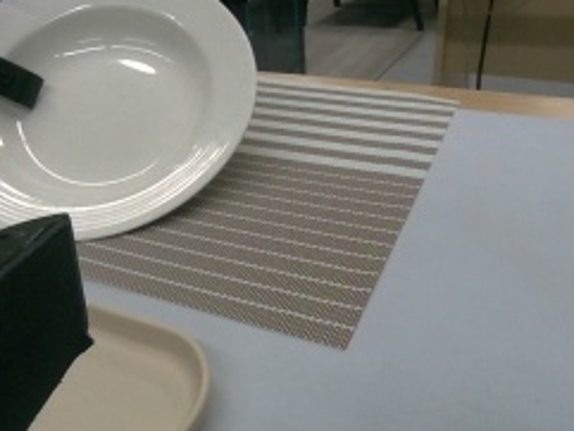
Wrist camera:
[request] Camera-to-plate located at column 94, row 91 range? Answer in mm. If something is missing from the image, reply "can't see it".
[reply] ~365 mm
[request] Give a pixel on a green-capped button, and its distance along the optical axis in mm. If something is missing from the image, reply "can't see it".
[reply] can't see it
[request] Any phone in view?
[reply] no
[request] Of pixel column 86, row 115 and pixel column 301, row 127, which has the smaller depth?
[reply] pixel column 86, row 115
[request] Is pixel column 315, row 229 less than 550 mm out from the lens?
[reply] yes
